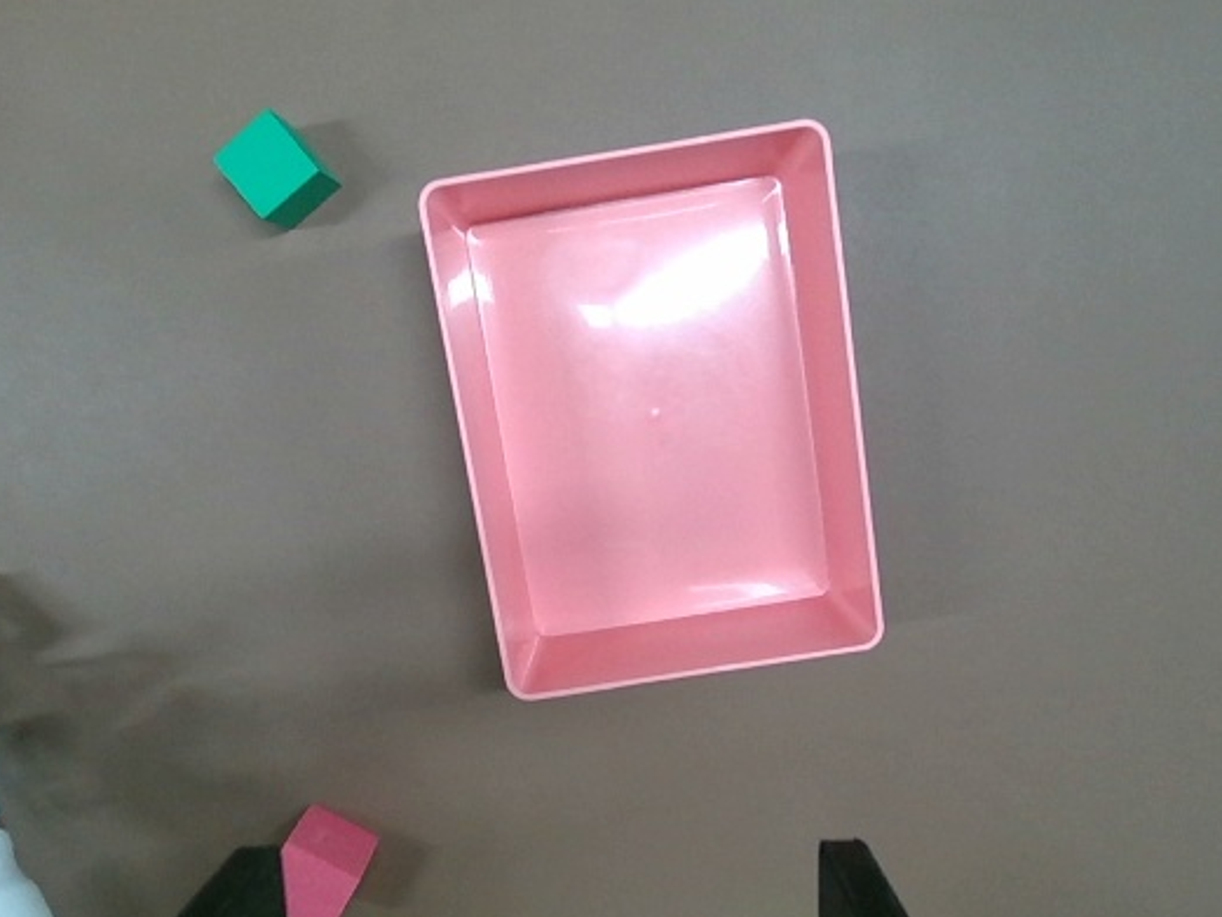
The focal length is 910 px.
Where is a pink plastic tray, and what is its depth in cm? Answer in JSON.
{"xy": [641, 303], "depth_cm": 62.8}
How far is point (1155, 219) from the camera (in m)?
0.614
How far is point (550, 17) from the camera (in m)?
0.594
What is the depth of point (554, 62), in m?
0.599
